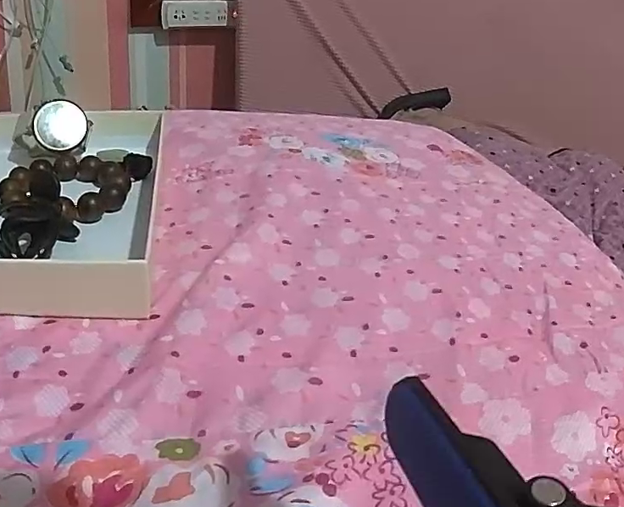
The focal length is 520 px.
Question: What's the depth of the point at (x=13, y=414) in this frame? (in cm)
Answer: Approximately 17.9 cm

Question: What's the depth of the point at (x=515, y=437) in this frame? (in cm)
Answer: Approximately 20.8 cm

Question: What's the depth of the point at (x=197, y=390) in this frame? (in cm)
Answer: Approximately 21.1 cm

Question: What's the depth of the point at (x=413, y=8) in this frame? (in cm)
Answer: Approximately 105.2 cm

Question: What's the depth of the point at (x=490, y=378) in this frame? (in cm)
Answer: Approximately 23.7 cm

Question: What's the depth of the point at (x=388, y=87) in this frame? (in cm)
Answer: Approximately 109.2 cm

